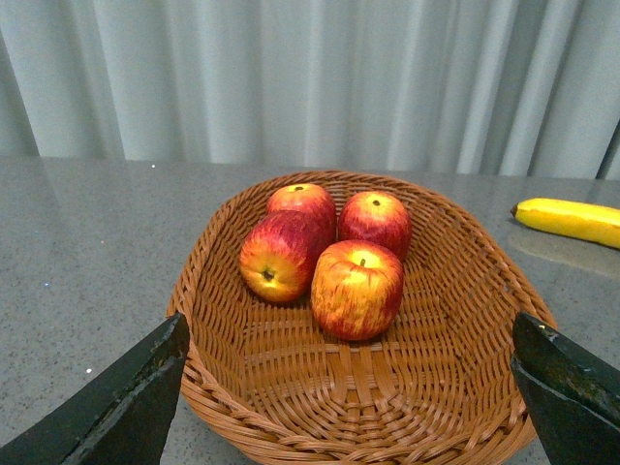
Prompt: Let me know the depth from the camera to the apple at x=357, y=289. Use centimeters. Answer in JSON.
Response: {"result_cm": 25.5}

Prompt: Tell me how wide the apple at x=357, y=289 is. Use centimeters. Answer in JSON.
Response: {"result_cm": 6.3}

